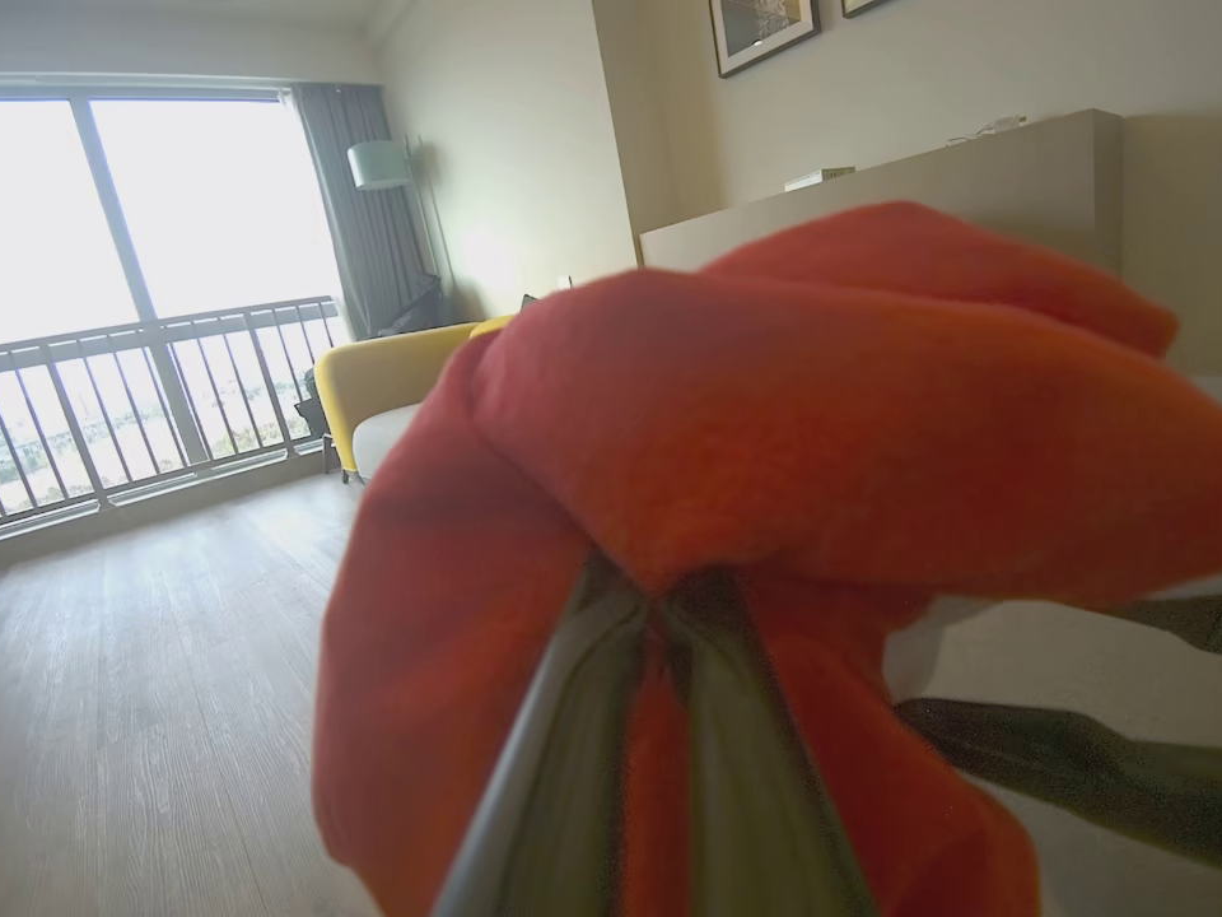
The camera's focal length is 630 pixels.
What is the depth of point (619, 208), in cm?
221.9
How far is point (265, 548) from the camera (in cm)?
203.7
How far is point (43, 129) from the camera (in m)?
2.426
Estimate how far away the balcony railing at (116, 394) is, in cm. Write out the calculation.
Real size ≈ 74.2 cm
Opposite edges: (105, 327), (134, 497)
Apparent size = √((134 − 105)² + (497 − 327)²) = 172 px
Depth = focal length × real size ÷ apparent size = 630 × 74.2 ÷ 172 = 271.8 cm
